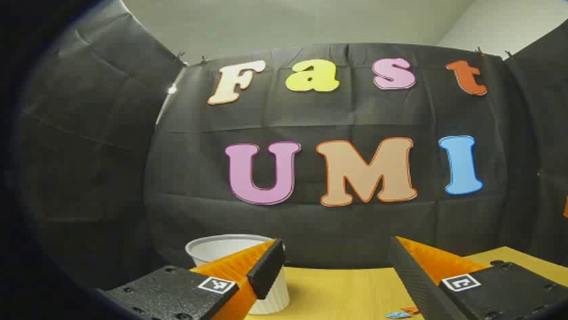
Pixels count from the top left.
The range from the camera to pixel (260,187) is 64.8 cm.
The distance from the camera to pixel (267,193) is 63.6 cm.
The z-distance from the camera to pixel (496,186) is 43.3 cm.
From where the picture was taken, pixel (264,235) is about 62.4 cm away.
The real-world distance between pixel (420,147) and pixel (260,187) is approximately 49.0 cm.
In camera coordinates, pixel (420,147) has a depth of 52.4 cm.
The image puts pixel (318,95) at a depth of 64.6 cm.
